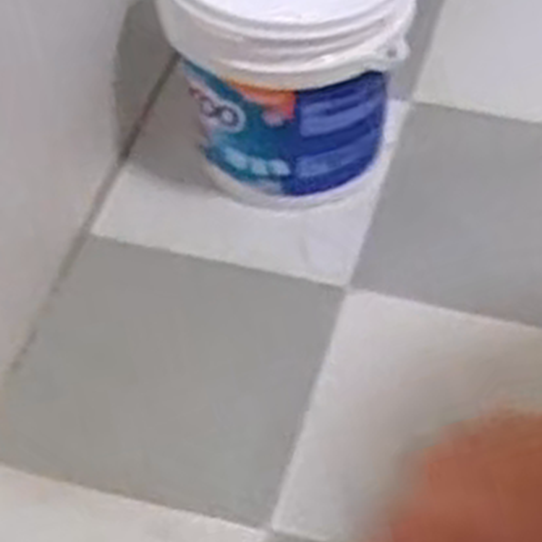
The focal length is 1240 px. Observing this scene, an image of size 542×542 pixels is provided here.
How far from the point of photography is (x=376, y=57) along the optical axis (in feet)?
2.054

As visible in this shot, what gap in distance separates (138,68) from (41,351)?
7.02 inches

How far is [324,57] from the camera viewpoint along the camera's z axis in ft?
2.001

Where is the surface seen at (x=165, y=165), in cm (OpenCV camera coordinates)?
(-6.2, -6.2, 74.5)

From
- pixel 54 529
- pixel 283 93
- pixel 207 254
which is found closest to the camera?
pixel 54 529

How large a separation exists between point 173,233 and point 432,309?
15.2 cm

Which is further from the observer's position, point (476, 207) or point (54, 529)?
point (476, 207)

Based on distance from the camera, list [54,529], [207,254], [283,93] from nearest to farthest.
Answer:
1. [54,529]
2. [283,93]
3. [207,254]

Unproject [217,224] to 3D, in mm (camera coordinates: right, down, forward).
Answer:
(-30, -26, 705)

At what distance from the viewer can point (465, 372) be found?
62.3cm

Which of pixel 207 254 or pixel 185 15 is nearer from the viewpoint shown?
pixel 185 15

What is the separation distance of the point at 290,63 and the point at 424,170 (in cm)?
14.3

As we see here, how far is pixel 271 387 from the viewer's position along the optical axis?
63.5cm

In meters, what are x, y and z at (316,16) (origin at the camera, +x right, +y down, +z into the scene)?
(0.022, -0.120, 0.595)

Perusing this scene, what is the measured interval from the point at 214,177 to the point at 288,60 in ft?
0.458

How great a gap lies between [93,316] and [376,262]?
0.154 metres

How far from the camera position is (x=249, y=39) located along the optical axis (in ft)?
1.955

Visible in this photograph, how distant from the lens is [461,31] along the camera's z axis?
810 millimetres

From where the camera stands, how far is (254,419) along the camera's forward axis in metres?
0.622

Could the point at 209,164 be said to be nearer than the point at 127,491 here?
No

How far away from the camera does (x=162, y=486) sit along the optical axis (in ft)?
1.961

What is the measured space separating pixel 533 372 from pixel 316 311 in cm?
11.8

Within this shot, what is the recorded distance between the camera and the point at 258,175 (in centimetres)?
68.4
